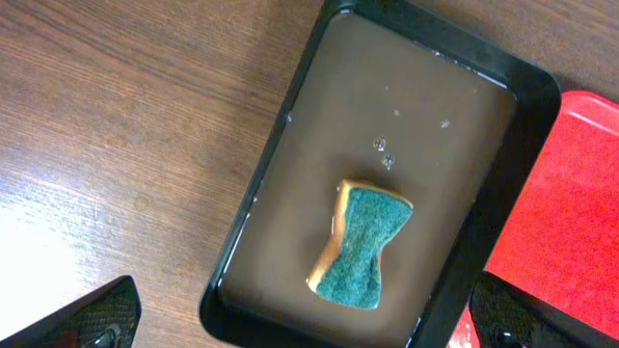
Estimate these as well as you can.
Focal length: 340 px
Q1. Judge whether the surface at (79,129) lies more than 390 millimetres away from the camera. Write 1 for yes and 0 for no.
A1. 0

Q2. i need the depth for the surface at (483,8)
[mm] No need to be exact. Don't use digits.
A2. two hundred seventy-four millimetres

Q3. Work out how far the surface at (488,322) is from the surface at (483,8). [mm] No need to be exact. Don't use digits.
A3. two hundred seventy-three millimetres

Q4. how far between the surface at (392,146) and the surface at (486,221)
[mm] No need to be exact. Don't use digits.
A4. ninety-five millimetres

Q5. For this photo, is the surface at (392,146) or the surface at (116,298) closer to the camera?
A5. the surface at (116,298)

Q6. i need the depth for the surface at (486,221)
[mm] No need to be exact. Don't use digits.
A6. two hundred sixty-six millimetres

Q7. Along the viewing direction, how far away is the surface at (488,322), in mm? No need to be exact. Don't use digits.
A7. eighty-seven millimetres

